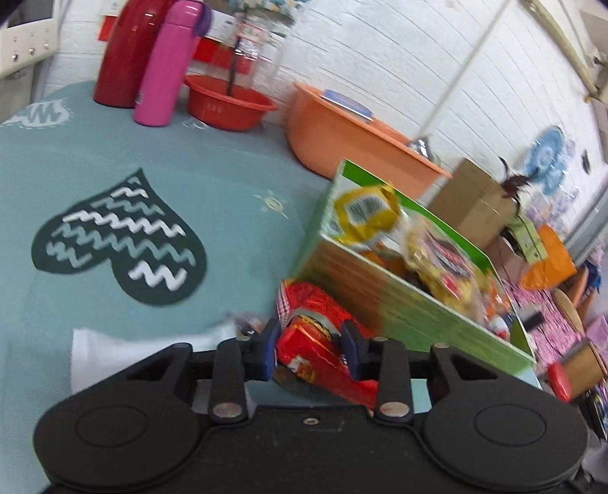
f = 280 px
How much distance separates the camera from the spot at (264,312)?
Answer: 20.5 cm.
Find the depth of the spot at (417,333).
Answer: 21.7 cm.
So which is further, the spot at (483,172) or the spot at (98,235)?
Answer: The spot at (483,172).
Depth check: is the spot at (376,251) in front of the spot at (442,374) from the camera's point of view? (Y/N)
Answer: N.
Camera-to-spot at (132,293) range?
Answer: 15.9 cm.
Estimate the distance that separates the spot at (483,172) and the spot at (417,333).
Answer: 73.7 cm.
